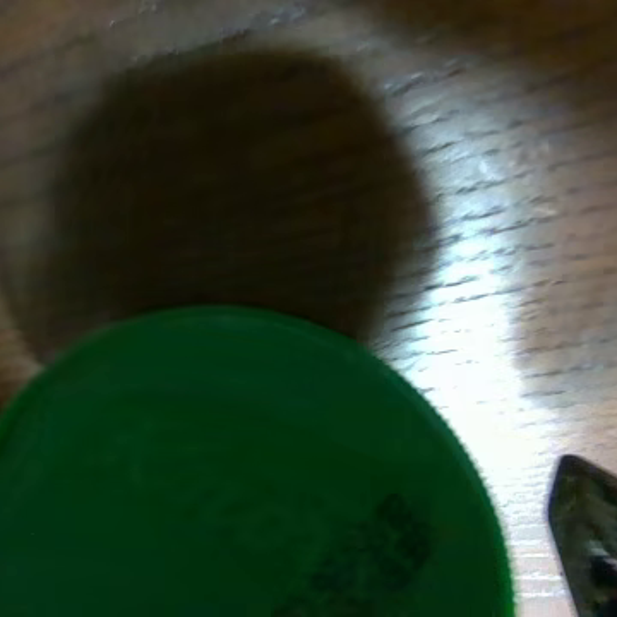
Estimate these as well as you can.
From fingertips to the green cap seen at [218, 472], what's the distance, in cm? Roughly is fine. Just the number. 3
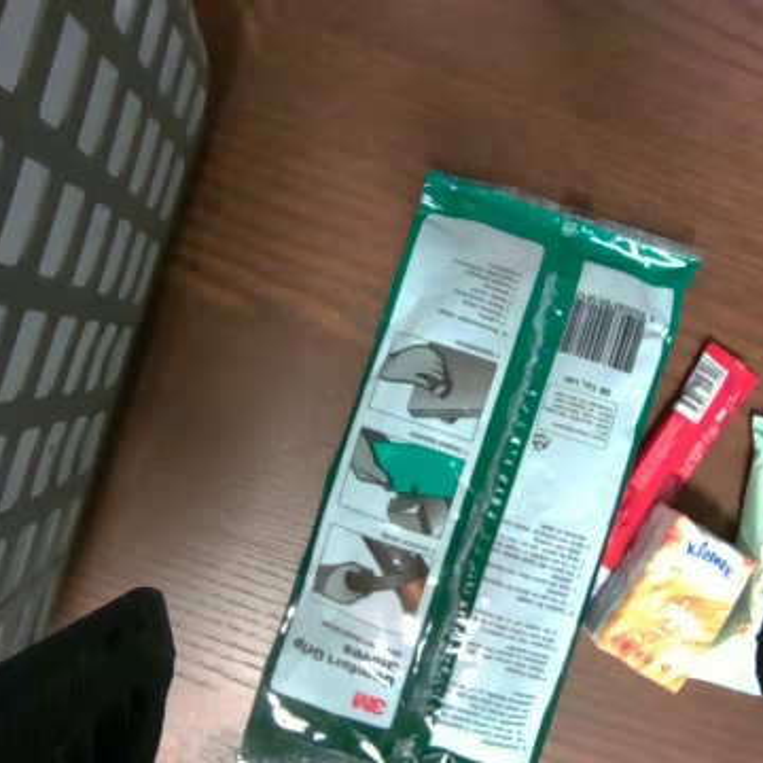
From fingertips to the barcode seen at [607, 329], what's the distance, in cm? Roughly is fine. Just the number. 25
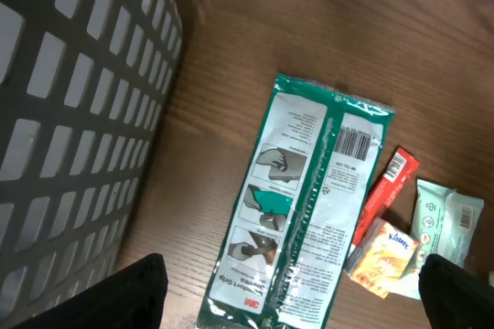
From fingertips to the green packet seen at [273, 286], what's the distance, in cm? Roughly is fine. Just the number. 25
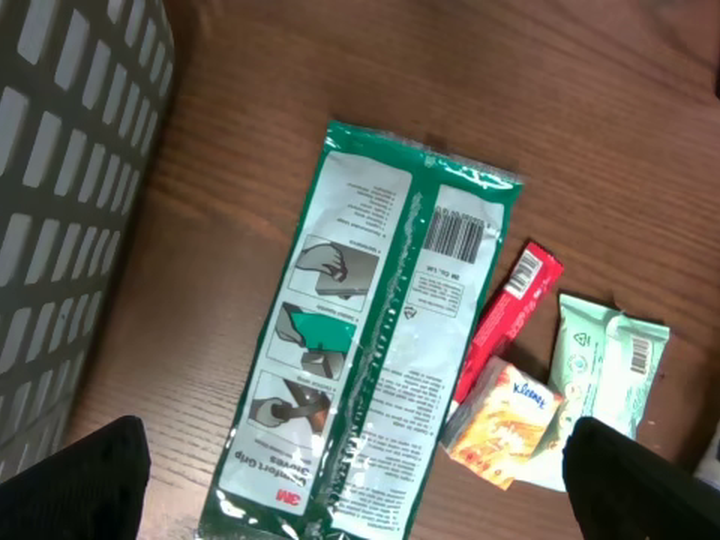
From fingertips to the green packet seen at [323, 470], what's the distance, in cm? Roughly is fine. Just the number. 24
